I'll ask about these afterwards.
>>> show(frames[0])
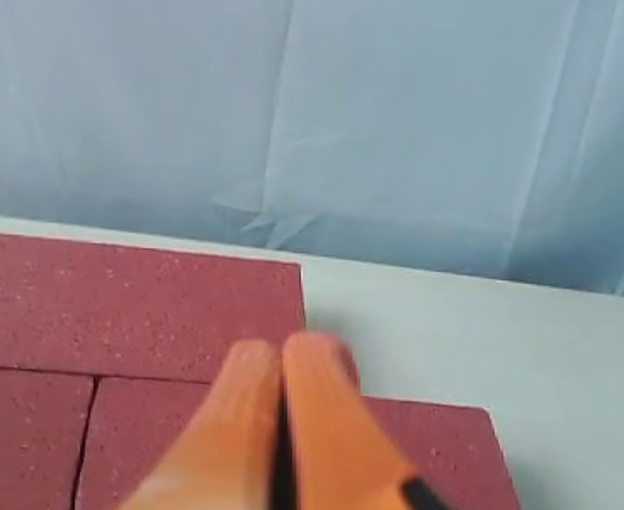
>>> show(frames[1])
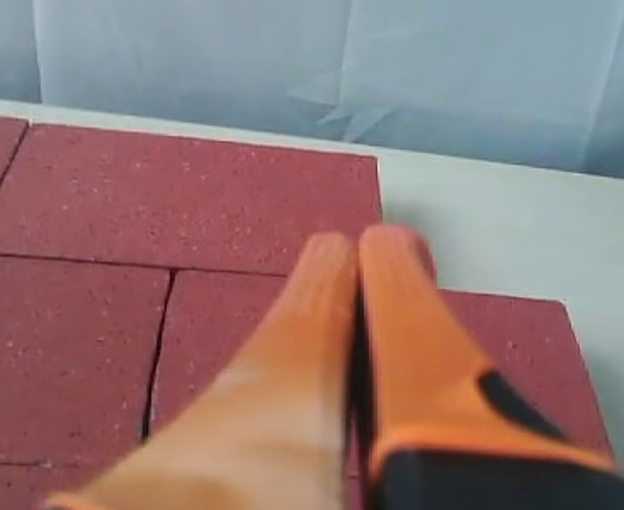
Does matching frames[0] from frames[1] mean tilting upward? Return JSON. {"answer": "yes"}
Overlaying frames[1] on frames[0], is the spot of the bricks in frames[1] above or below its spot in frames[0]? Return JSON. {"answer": "above"}
